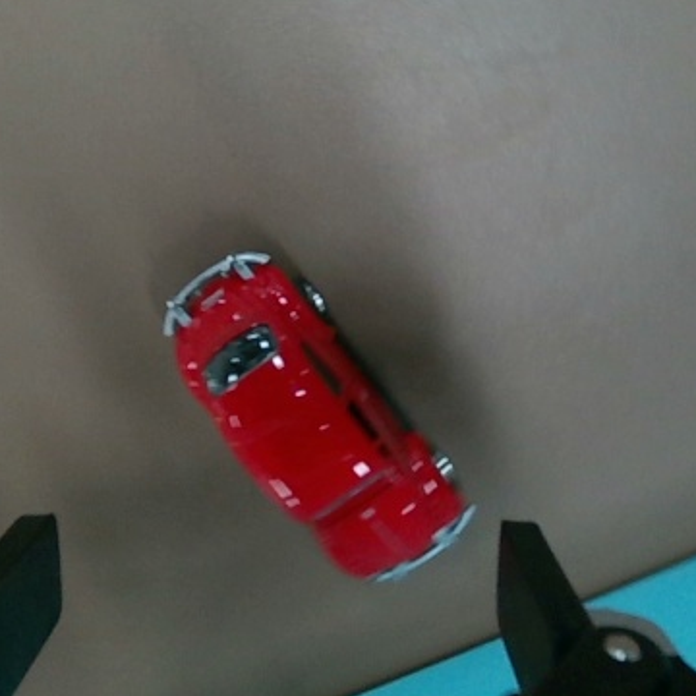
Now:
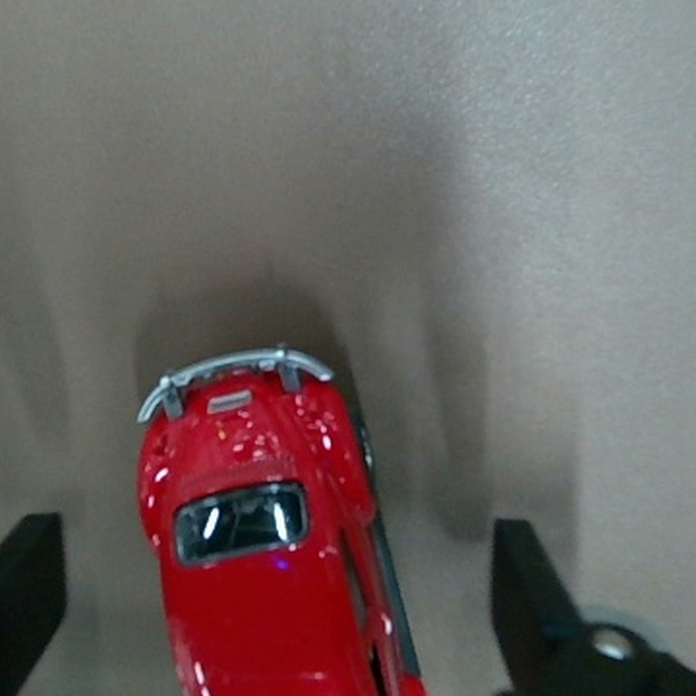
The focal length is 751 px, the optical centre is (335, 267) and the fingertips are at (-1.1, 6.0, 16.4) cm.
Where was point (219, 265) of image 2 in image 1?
[176, 222]
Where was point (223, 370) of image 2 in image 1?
[203, 284]
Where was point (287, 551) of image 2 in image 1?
[273, 361]
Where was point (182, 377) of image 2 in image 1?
[180, 298]
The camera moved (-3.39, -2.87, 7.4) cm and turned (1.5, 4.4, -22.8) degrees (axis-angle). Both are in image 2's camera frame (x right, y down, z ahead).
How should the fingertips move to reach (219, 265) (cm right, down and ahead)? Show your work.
In image 1: (176, 222)
Lens distortion: small
Corrected for the turn = (176, 222) rotated by (-1.5, -4.4, 22.8) degrees = (143, 170)
Disparity in y = 170 − 265 = -95 px
Pixels from centre = 170 − 267 = -97 px
Depth = (focal length × move down − pixels from centre × move ahead) ÷ disparity = (751 × (-2.87) − (-97) × 7.4) ÷ (-95) = (-2155.37 − (-717.8)) ÷ (-95) = -1437.57 ÷ (-95) = 15.1 cm
Right of the camera = (x − centre x) × depth ÷ focal length = (219 − 335) × 15.1 ÷ 751 = -2.3 cm
Down from the camera = (y − centre y) × depth ÷ focal length = (265 − 267) × 15.1 ÷ 751 = 0.0 cm
Offset = (right, down, depth) − fingertips = (-2.3, 0.0, 15.1) − (-1.1, 6.0, 16.4) = (-1.2, -6.0, -1.3) cm
If I closed now, would that point be between the fingertips? no
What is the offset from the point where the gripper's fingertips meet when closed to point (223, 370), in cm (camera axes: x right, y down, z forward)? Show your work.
In image 1: (203, 284)
Lens distortion: small
Corrected for the turn = (203, 284) rotated by (-1.5, -4.4, 22.8) degrees = (144, 239)
Disparity in y = 239 − 370 = -131 px
Pixels from centre = 239 − 267 = -28 px
Depth = (focal length × move down − pixels from centre × move ahead) ÷ disparity = (751 × (-2.87) − (-28) × 7.4) ÷ (-131) = (-2155.37 − (-207.2)) ÷ (-131) = -1948.17 ÷ (-131) = 14.9 cm
Right of the camera = (x − centre x) × depth ÷ focal length = (223 − 335) × 14.9 ÷ 751 = -2.2 cm
Down from the camera = (y − centre y) × depth ÷ focal length = (370 − 267) × 14.9 ÷ 751 = 2.0 cm
Offset = (right, down, depth) − fingertips = (-2.2, 2.0, 14.9) − (-1.1, 6.0, 16.4) = (-1.1, -4.0, -1.5) cm
If I closed now, would that point be between the fingertips? no
